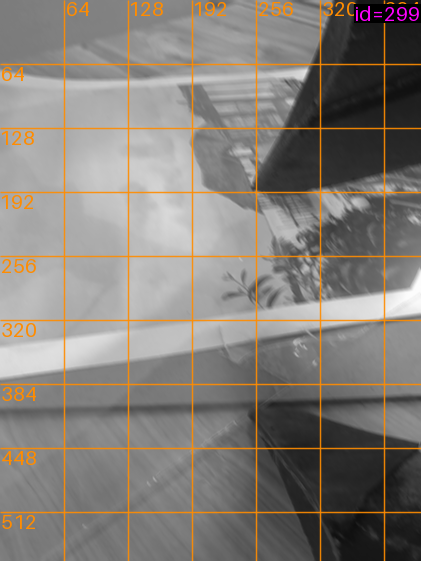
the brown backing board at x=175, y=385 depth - 159 millimetres
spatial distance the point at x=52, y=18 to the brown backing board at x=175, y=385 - 488 millimetres
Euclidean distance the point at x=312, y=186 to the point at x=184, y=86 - 270 millimetres
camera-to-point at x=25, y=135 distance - 293 millimetres
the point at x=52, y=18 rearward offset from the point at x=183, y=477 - 320 millimetres
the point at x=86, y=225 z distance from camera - 225 millimetres
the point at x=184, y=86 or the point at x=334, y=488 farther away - The point at x=184, y=86
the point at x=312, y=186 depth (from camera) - 138 millimetres
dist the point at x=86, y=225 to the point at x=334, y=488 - 191 millimetres
